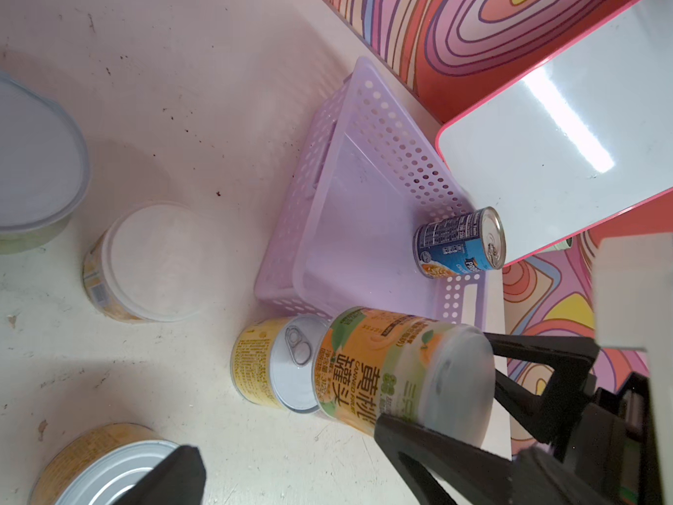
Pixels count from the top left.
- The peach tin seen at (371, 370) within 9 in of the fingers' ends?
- yes
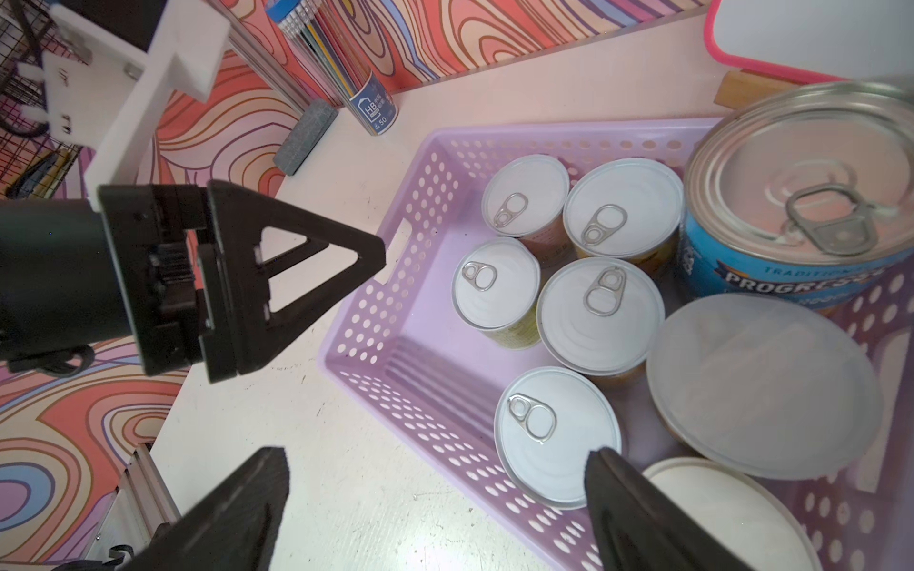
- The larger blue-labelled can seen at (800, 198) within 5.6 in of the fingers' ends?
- no
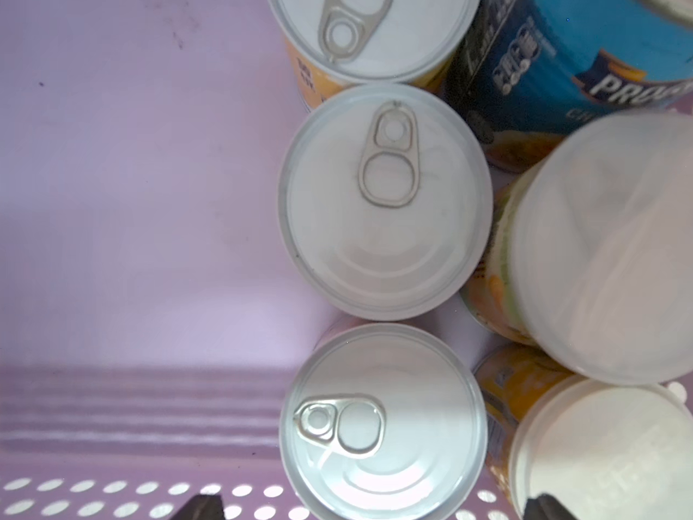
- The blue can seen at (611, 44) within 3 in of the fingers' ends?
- no
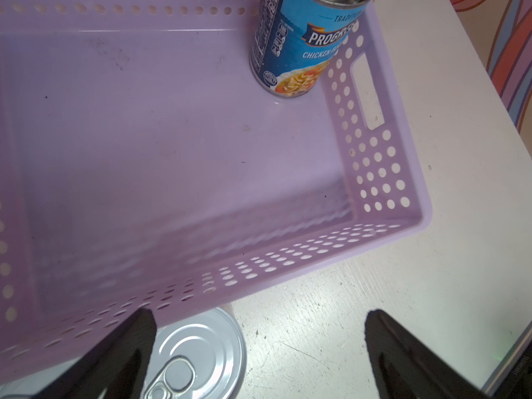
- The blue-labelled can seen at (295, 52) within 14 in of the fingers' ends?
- yes
